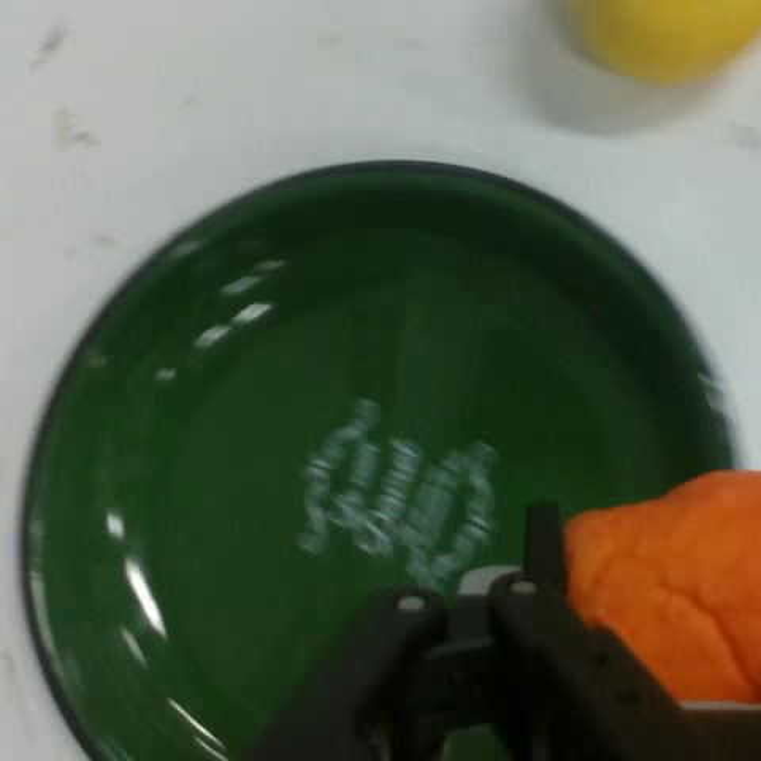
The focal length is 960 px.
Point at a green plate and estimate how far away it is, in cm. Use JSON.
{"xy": [192, 525], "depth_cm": 32.4}
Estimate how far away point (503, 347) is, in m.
0.326
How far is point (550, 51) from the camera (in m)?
0.342
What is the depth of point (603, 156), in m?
0.336
